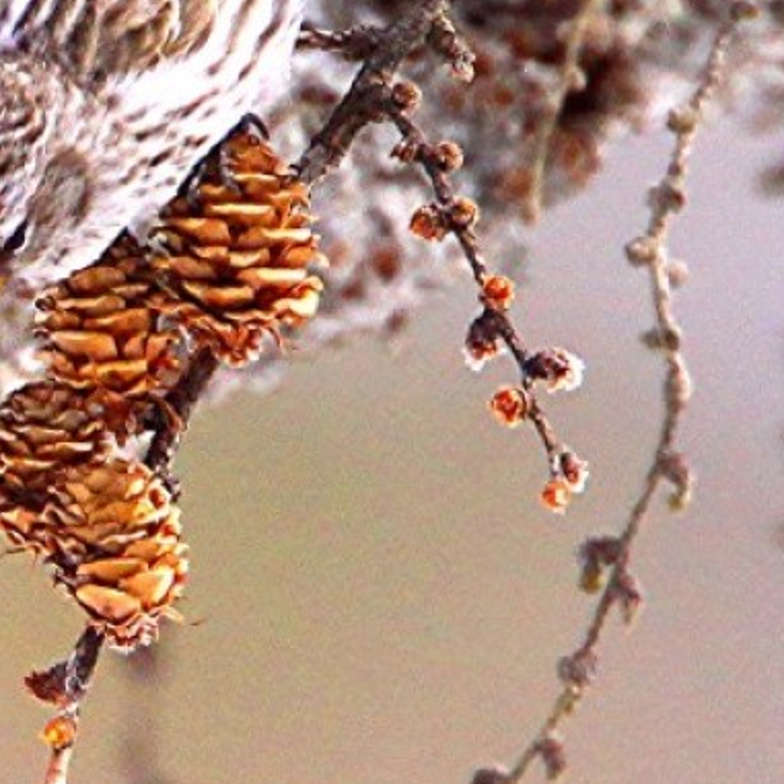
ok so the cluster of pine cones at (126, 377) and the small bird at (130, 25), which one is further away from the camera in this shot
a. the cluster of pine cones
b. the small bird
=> b
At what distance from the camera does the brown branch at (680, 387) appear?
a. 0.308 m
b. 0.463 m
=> b
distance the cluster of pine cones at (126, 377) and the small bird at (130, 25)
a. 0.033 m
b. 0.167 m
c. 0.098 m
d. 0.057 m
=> c
